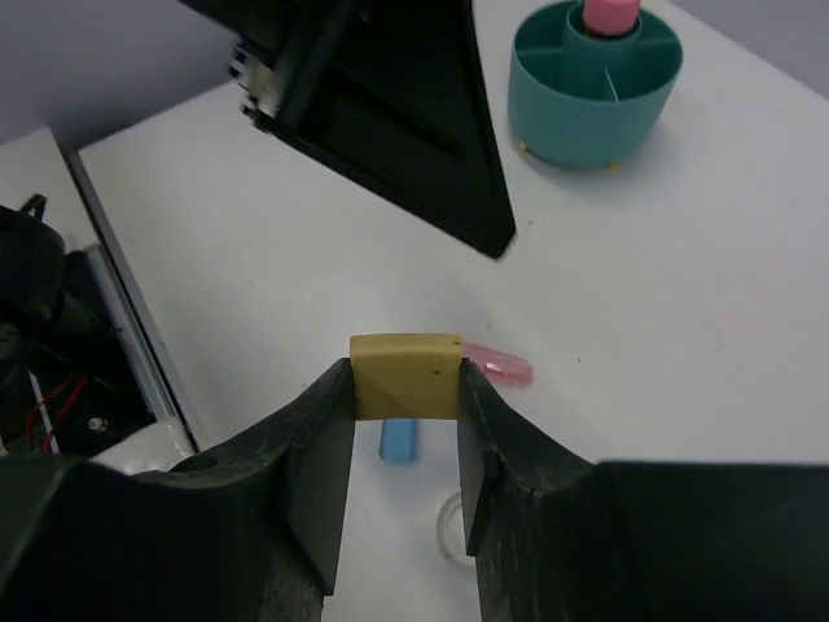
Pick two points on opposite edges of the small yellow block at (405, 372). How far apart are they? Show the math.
Physical size ≈ 2.4 cm
Edges: (405, 335), (407, 417)
Size in pixels = √((407 − 405)² + (417 − 335)²) = 82 px
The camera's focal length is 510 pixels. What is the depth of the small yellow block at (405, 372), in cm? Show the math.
Depth = focal length × physical size / size in pixels = 510 × 2.4 / 82 = 14.9 cm
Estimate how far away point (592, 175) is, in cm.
50.0
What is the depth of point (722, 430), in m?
0.377
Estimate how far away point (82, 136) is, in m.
0.590
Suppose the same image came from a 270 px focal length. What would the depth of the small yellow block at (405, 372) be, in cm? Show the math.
Depth = focal length × physical size / size in pixels = 270 × 2.4 / 82 = 7.9 cm
